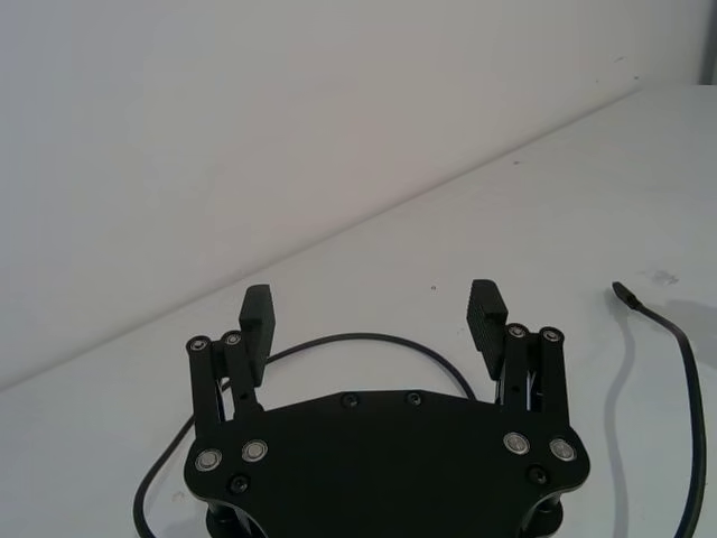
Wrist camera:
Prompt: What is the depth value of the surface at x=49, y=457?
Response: Around 38.5 cm

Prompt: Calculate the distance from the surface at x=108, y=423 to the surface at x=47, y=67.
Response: Around 30.8 cm

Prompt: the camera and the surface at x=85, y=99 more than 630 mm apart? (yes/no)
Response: No

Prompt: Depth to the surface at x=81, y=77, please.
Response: Around 35.3 cm

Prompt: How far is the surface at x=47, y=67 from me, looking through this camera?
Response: Around 33.8 cm

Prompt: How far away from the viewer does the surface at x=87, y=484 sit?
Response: Around 35.9 cm

